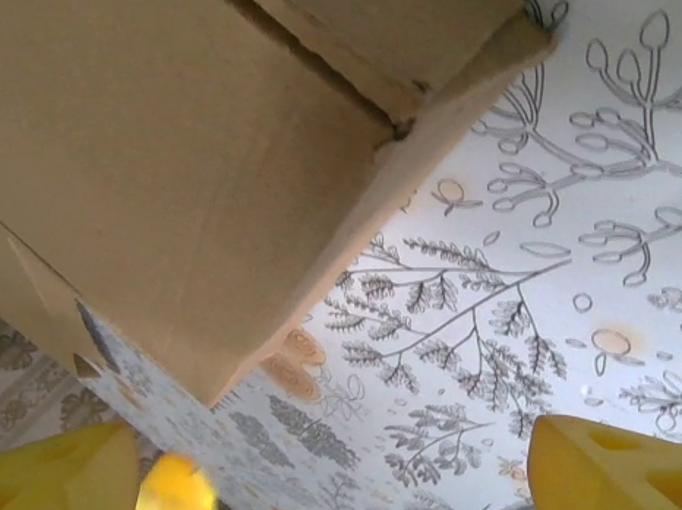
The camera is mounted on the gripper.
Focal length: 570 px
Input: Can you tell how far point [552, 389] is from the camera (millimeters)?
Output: 169 millimeters.
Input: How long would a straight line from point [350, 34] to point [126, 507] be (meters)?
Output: 0.081 meters.
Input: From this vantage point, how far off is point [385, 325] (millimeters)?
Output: 200 millimeters.
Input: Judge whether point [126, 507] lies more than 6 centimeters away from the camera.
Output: Yes.
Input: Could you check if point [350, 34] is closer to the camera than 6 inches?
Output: Yes.
